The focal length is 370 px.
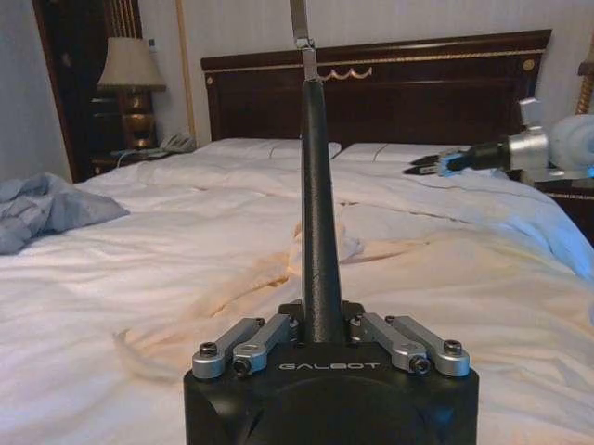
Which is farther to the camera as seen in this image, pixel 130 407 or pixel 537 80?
pixel 537 80

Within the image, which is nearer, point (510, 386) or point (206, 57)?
point (510, 386)

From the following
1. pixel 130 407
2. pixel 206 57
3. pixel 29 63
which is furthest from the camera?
pixel 29 63

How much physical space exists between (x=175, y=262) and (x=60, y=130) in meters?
3.42

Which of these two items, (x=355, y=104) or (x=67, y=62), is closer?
(x=355, y=104)

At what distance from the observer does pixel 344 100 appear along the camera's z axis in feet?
6.97

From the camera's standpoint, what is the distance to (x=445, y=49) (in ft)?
6.01

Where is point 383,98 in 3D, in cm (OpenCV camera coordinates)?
(46.7, -71.3, 203.0)

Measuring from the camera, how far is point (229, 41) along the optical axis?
236.9 cm

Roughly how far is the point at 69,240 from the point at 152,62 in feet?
6.71

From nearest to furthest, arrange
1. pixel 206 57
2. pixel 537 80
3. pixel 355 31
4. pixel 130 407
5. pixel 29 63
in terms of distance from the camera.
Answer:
pixel 130 407 < pixel 537 80 < pixel 355 31 < pixel 206 57 < pixel 29 63

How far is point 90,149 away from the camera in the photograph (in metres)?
3.42

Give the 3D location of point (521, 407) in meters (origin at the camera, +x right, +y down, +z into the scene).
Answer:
(0.226, 0.185, 0.372)

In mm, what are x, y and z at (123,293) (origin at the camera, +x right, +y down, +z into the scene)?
(-297, 113, 617)

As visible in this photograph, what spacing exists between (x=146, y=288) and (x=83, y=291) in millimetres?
103

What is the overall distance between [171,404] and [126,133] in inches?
104.38

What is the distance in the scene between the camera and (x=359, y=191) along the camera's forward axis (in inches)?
45.05

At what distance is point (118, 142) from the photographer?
3.46 m

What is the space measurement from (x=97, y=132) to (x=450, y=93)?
3076 mm

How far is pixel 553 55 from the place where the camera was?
1679 mm

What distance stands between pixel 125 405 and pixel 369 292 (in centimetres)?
40.1

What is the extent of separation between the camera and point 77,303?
22.98 inches

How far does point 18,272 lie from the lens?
70.3 centimetres
